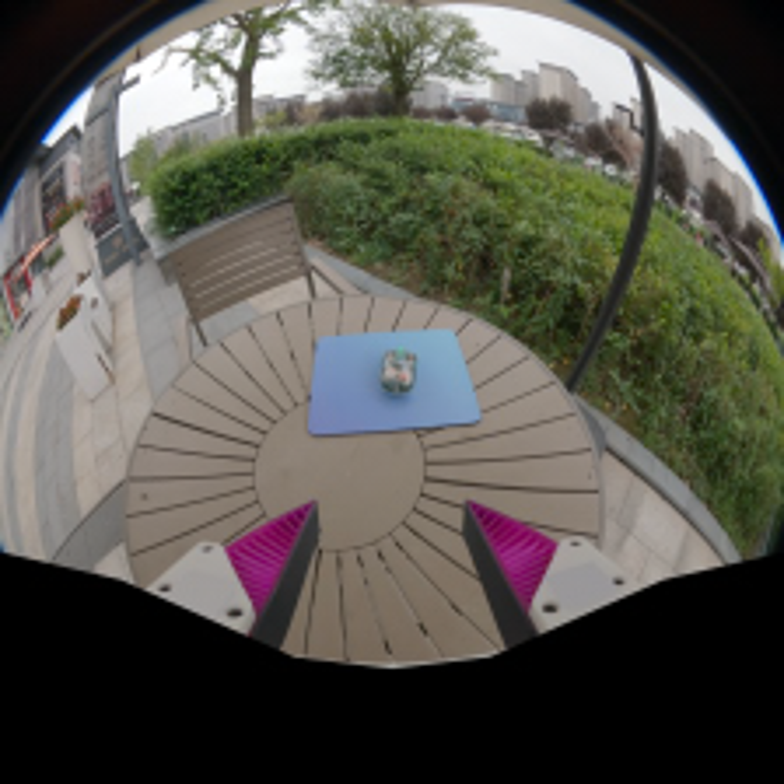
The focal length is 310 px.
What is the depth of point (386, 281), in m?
2.054
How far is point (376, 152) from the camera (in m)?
2.286
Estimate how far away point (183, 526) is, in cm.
33.9
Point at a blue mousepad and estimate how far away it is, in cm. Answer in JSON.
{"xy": [348, 393], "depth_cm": 48.8}
